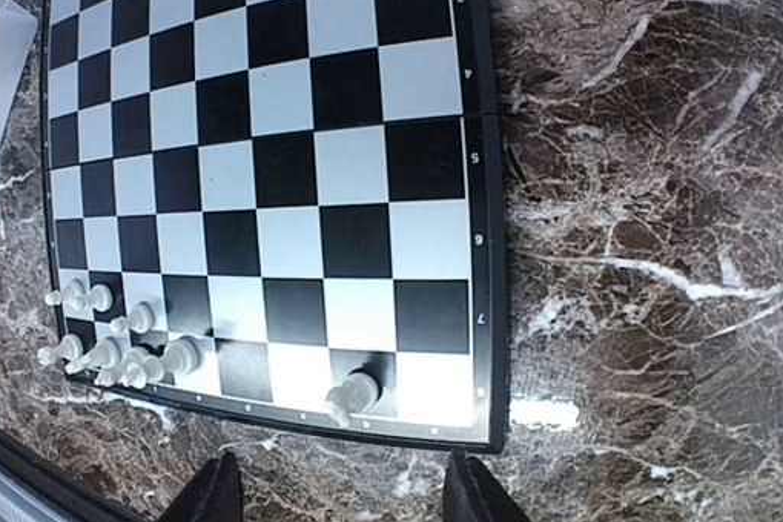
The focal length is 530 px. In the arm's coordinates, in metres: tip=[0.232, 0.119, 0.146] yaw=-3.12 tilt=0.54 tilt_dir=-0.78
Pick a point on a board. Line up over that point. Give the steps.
Board: pixel (274, 168)
Spot straight below the gripper: (460, 326)
Error right in the picture ~ -0.084 m
Error up in the picture ~ 0.064 m
Picture right, in the arm's axes = (cos(yaw), sin(yaw)) = (cos(-3.12), sin(-3.12)) = (-1.000, -0.022)
Picture up, in the arm's axes = (-sin(yaw), cos(yaw)) = (0.022, -1.000)
Move = error right * picture right + error up * picture up = -0.084 * (-1.000, -0.022) + 0.064 * (0.022, -1.000) = (0.085, -0.062) m
New position = tip + move = (0.232, 0.119) + (0.085, -0.062) = (0.317, 0.057) m
Distance to move = sqrt(0.085**2 + (-0.062)**2) = 0.105 m
Lined up before moving (within 0.02 m)? 0.105 >= 0.02, so no
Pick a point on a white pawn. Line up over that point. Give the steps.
White pawn: pixel (45, 353)
Spot straight below the gripper: (460, 326)
Error right in the picture ~ -0.237 m
Error up in the picture ~ -0.043 m
Picture right, in the arm's axes = (cos(yaw), sin(yaw)) = (cos(-3.12), sin(-3.12)) = (-1.000, -0.022)
Picture up, in the arm's axes = (-sin(yaw), cos(yaw)) = (0.022, -1.000)
Move = error right * picture right + error up * picture up = -0.237 * (-1.000, -0.022) + (-0.043) * (0.022, -1.000) = (0.236, 0.048) m
New position = tip + move = (0.232, 0.119) + (0.236, 0.048) = (0.468, 0.167) m
Distance to move = sqrt(0.236**2 + 0.048**2) = 0.241 m
Lined up before moving (within 0.02 m)? 0.241 >= 0.02, so no
